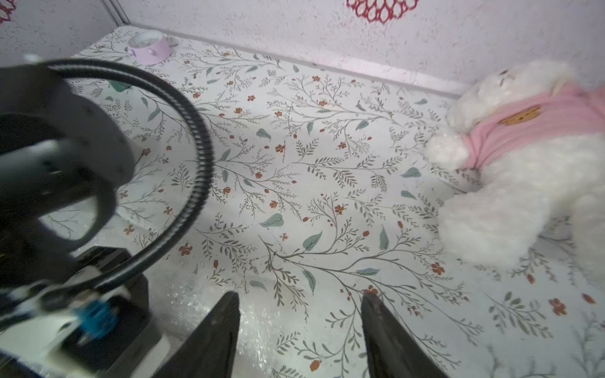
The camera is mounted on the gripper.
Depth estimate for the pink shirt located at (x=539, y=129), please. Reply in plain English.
The pink shirt is at a depth of 26.1 centimeters.
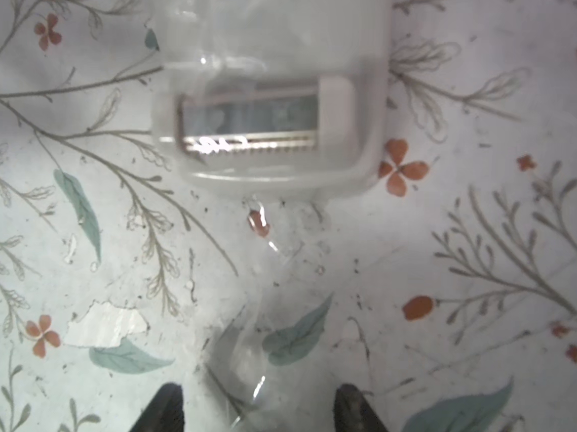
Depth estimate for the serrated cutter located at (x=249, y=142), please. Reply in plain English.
The serrated cutter located at (x=249, y=142) is at a depth of 6.0 centimeters.
